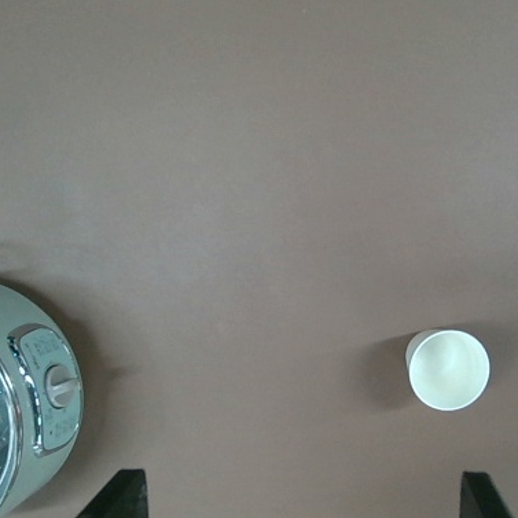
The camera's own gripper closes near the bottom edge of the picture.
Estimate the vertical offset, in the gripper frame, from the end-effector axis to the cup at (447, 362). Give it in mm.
down 32 millimeters
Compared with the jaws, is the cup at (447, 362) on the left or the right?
right
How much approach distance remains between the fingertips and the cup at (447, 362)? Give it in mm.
361 millimeters
